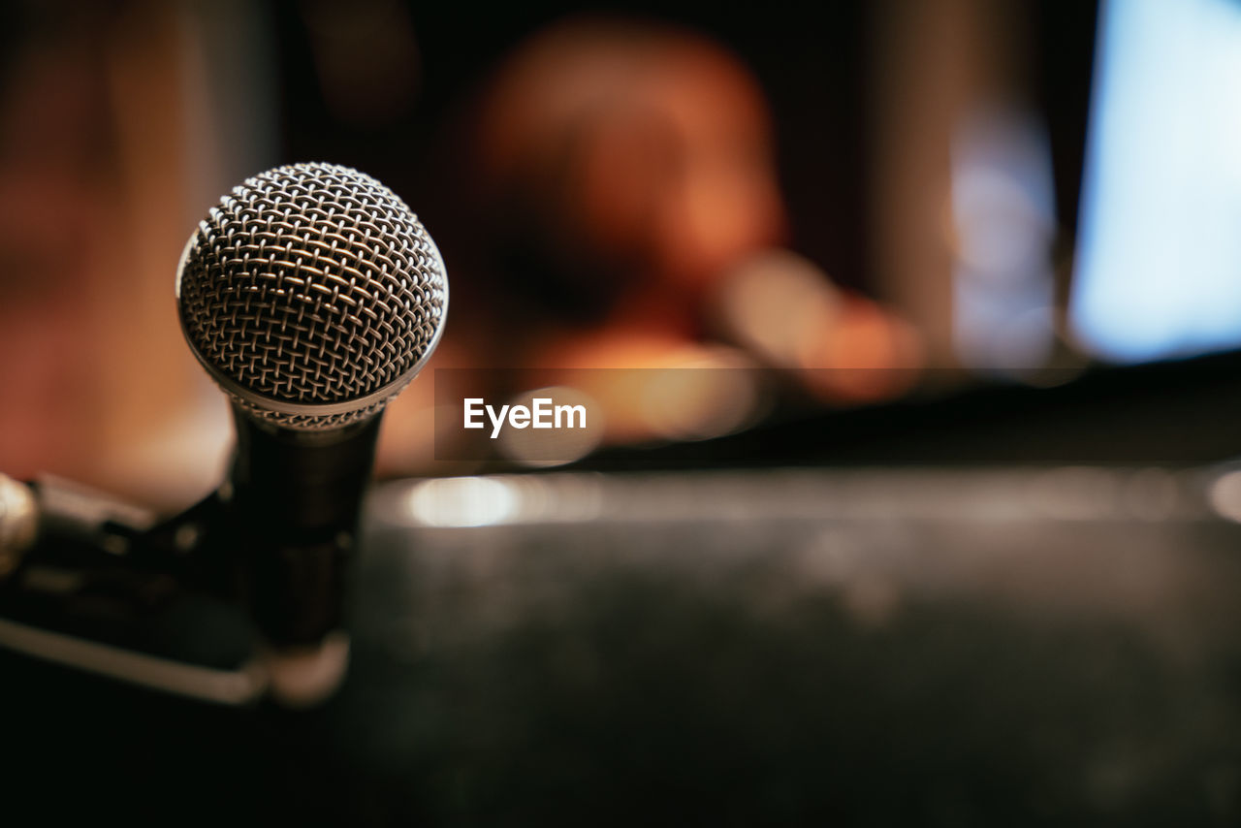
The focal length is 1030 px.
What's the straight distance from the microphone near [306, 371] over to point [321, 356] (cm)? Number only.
0.4
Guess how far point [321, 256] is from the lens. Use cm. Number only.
19.4
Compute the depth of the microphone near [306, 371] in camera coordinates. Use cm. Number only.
19.4
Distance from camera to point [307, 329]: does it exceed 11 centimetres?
Yes.
